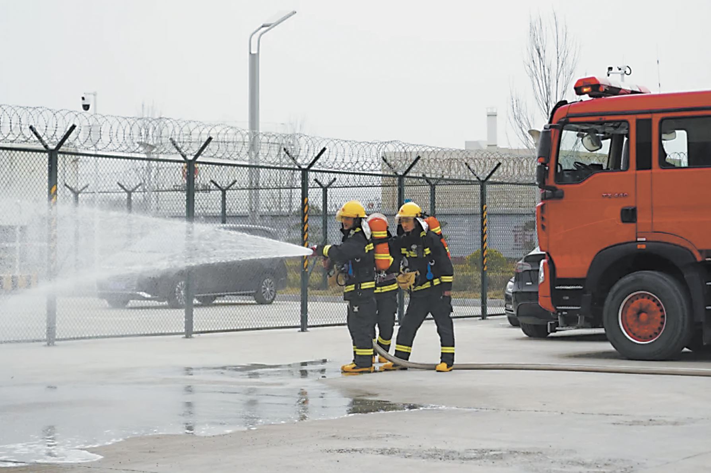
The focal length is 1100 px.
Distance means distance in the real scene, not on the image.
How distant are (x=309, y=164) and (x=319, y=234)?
4.45 meters

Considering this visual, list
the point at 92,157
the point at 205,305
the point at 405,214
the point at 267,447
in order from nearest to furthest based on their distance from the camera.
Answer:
the point at 267,447, the point at 405,214, the point at 92,157, the point at 205,305

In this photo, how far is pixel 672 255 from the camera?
39.5 ft

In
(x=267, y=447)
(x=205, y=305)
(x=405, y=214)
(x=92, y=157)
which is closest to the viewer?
(x=267, y=447)

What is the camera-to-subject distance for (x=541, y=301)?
12.9 metres

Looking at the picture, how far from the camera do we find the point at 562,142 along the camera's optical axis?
503 inches

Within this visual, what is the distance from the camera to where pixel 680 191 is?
12.0 meters

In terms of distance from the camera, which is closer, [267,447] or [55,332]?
[267,447]

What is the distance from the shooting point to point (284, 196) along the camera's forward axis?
2016 centimetres

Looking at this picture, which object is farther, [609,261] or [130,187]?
[130,187]

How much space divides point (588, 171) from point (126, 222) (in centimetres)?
959

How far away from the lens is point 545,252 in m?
13.0

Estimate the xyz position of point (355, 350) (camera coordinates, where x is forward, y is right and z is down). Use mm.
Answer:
(11258, 2, 1175)

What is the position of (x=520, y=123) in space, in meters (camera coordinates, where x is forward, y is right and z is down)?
(33.38, 5.02, -3.46)

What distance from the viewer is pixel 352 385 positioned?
10.3 meters

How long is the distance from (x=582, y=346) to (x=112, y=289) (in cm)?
809

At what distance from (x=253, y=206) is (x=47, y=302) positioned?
662 centimetres

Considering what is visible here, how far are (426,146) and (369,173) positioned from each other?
201 cm

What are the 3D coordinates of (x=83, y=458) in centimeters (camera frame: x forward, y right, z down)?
(658, -163, 133)

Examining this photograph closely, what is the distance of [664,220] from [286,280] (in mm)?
10047

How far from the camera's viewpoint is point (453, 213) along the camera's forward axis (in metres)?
22.7

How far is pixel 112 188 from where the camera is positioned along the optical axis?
64.1ft
